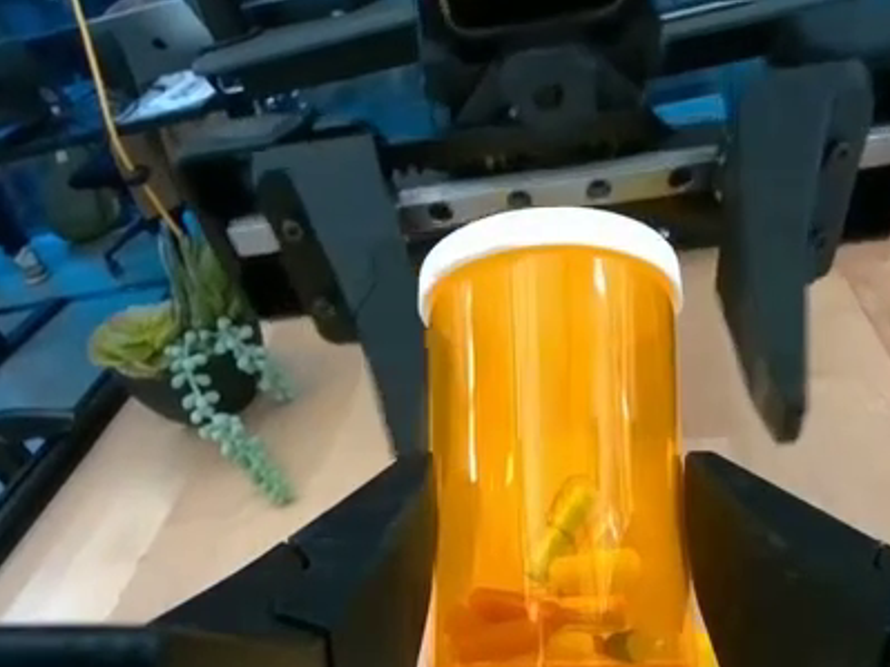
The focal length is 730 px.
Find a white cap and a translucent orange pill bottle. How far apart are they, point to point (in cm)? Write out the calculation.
White cap: pixel (538, 226), depth ≈ 10.6 cm
Translucent orange pill bottle: pixel (554, 291), depth ≈ 10.4 cm
Difference in the image plane ≈ 1.0 cm
Depth difference = 10.6 - 10.4 = 0.2 cm
Straight-line distance = sqrt(difference in the image plane^2 + depth difference^2) = sqrt(1.0^2 + 0.2^2) = 1.0 cm
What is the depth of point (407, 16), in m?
0.848
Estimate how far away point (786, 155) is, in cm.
15.6
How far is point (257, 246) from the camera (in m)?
0.195
